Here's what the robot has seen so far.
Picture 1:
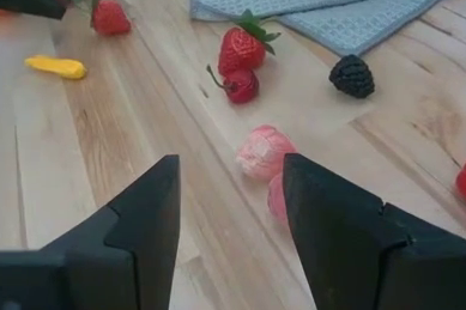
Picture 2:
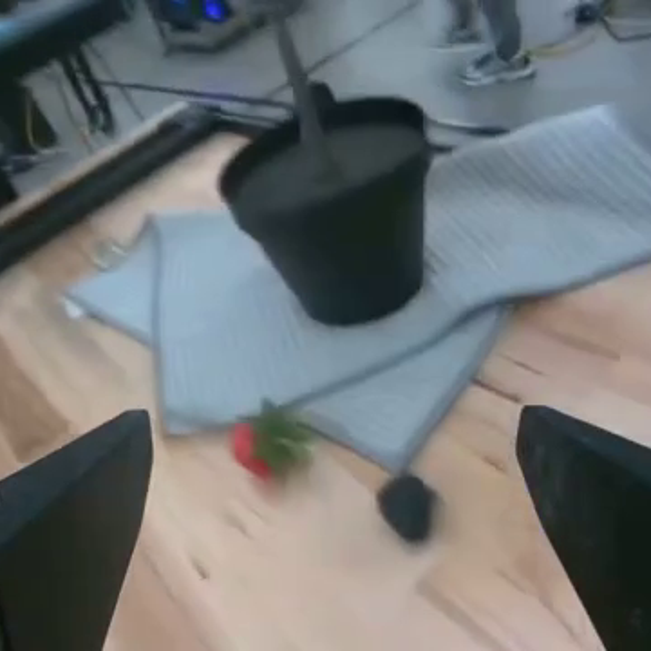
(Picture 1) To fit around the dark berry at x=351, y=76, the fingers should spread 2.7 centimeters.
